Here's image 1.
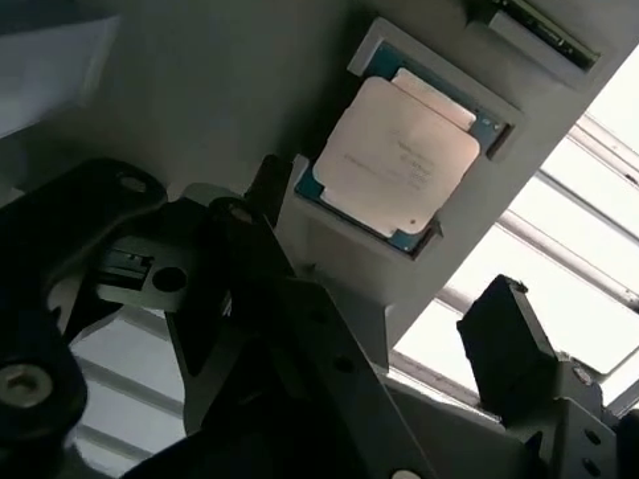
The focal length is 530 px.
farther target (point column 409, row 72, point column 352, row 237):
Point column 352, row 237.
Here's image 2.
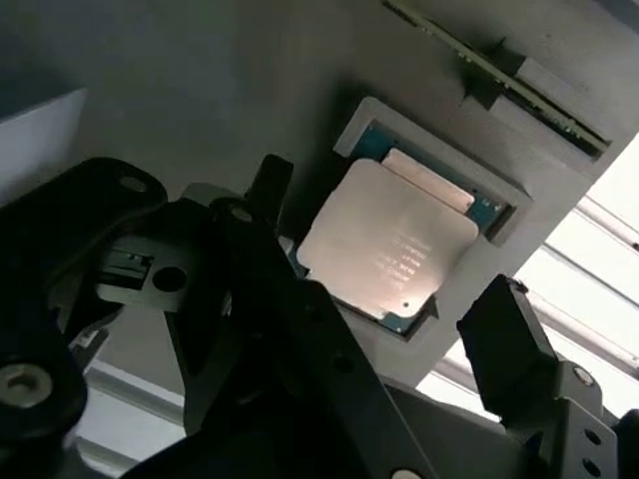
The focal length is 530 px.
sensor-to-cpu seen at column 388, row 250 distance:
0.153 m.
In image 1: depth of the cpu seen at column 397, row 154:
0.165 m.
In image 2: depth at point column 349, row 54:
0.144 m.
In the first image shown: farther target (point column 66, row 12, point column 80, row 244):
Point column 66, row 12.
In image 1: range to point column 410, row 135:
0.162 m.
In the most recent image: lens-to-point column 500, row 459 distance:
0.081 m.
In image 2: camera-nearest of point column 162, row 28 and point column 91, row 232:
Point column 91, row 232.
